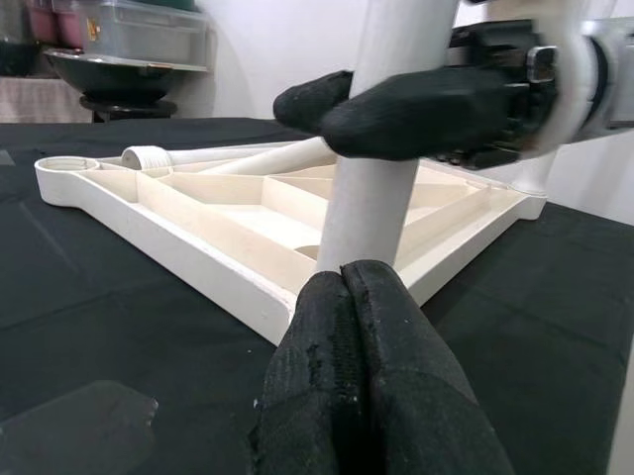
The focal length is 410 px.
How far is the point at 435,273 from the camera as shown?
32.9 centimetres

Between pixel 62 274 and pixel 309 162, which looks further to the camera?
pixel 309 162

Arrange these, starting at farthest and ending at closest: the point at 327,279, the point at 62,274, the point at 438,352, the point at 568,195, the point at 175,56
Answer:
1. the point at 175,56
2. the point at 568,195
3. the point at 62,274
4. the point at 327,279
5. the point at 438,352

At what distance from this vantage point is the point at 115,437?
18.1 cm

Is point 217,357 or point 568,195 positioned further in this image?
point 568,195

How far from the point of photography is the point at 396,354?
63 mm

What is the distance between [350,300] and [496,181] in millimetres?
627

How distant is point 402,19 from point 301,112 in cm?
5.5

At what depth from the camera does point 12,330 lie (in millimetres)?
231

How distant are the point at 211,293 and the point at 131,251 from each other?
96 mm

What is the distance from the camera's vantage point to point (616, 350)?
1.055 ft

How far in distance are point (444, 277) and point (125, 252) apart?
26.8 centimetres

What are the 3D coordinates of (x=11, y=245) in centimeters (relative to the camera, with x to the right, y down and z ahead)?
(-24.1, 0.4, 30.9)

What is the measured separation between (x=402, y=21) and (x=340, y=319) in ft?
0.425

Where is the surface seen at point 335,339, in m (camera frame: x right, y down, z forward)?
(0.002, 0.017, 0.067)

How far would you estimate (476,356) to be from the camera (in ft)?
0.940

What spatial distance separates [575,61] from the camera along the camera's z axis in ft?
0.533

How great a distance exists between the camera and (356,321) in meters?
0.073

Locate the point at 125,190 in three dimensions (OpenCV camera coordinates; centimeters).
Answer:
(-19.2, -4.8, 38.9)

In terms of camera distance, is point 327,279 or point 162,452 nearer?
point 327,279

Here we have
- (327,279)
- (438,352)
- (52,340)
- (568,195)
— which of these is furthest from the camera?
(568,195)

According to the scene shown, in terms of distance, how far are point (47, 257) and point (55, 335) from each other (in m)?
0.097

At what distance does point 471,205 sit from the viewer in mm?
481
